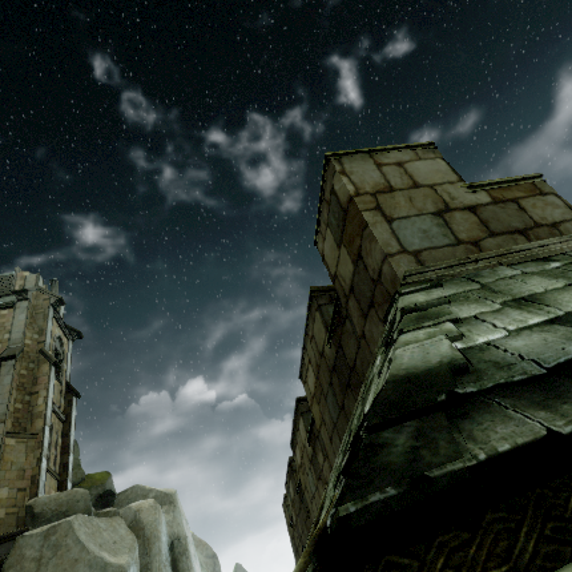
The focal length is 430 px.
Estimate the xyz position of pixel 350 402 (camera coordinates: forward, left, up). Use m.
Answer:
(5.35, -0.82, -1.39)

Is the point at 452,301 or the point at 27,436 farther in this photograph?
the point at 27,436

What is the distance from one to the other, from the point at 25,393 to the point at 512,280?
1144 inches

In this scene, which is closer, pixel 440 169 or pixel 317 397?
pixel 440 169

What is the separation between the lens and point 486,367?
168cm

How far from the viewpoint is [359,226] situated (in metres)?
3.84

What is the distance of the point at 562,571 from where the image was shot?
95 cm

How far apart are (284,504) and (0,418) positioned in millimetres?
17140

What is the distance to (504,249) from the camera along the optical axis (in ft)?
11.3

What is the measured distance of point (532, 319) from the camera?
208cm

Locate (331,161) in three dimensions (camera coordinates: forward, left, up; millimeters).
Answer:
(4285, -492, 1308)

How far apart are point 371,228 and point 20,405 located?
27.6m

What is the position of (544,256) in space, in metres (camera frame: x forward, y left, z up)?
(3.08, -2.00, 0.23)

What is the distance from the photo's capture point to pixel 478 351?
6.10ft

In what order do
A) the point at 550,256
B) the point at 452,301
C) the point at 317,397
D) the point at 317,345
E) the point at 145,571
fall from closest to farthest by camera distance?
the point at 452,301 < the point at 550,256 < the point at 317,345 < the point at 317,397 < the point at 145,571

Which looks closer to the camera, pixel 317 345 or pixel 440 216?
pixel 440 216

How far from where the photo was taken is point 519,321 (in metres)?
2.10

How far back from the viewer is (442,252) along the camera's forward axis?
11.6 feet

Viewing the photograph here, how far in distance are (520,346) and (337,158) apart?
3019mm

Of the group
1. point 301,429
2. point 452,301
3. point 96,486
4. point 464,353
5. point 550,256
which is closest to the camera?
point 464,353

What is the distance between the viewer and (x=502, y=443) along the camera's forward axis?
1173 mm

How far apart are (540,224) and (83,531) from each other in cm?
2346

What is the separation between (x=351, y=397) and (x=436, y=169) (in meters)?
2.84
